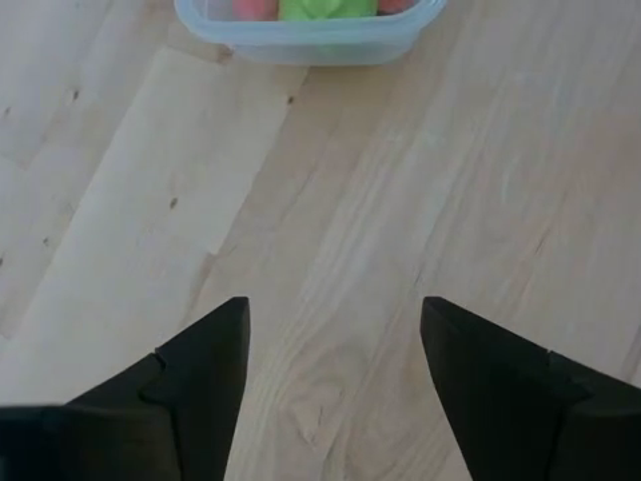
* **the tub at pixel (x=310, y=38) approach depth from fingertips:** 4.1 in
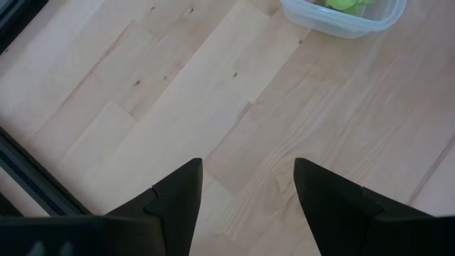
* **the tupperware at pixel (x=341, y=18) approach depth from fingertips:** 5.6 in
